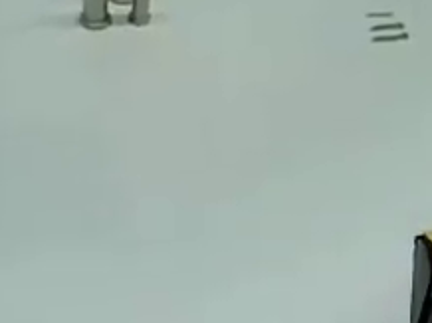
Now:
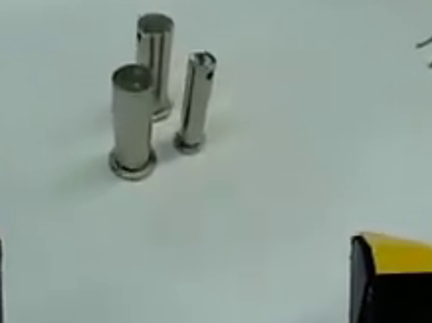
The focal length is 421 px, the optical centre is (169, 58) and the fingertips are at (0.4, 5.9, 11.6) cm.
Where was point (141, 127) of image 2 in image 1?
out of view
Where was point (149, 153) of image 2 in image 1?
[105, 14]
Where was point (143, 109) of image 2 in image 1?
out of view
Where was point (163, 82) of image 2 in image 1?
out of view
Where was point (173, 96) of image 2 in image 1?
out of view
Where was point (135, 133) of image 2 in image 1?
out of view
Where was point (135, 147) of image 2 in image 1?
[95, 6]
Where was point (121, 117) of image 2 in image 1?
out of view
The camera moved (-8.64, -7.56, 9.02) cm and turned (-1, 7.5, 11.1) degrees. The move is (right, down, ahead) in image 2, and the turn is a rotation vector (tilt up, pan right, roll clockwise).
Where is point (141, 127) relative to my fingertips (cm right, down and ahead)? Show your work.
Same point in image 1: out of view, so can't triangulate
Depth by eye ~ 20.4 cm
Right of the camera = (x - centre x) * depth / focal length = (141 - 169) * 20.4 / 421 = -1.4 cm
Down from the camera = (y - centre y) * depth / focal length = (127 - 58) * 20.4 / 421 = 3.3 cm
From the fingertips = (right, down, depth) - fingertips = (-1.4, 3.3, 20.4) - (0.4, 5.9, 11.6) = (-1.8, -2.6, 8.8) cm
Would the fingertips close on that exact spot? no
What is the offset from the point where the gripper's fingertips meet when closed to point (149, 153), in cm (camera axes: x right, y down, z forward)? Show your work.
Same point in image 1: (105, 14)
Lens distortion: small
Corrected for the turn = (105, 14) rotated by (1, -7.5, -11.1) degrees = (39, 24)
Parallax in y = 24 - 153 = -129 px
Pixels from centre = 24 - 58 = -34 px
Depth = (focal length * move down - pixels from centre * move ahead) / parallax = (421 * (-7.56) - (-34) * 9.02) / (-129) = (-3182.76 - (-306.68)) / (-129) = -2876.08 / (-129) = 22.3 cm
Right of the camera = (x - centre x) * depth / focal length = (149 - 169) * 22.3 / 421 = -1.1 cm
Down from the camera = (y - centre y) * depth / focal length = (153 - 58) * 22.3 / 421 = 5.0 cm
From the fingertips = (right, down, depth) - fingertips = (-1.1, 5.0, 22.3) - (0.4, 5.9, 11.6) = (-1.5, -0.9, 10.7) cm
Would the fingertips close on that exact spot? no
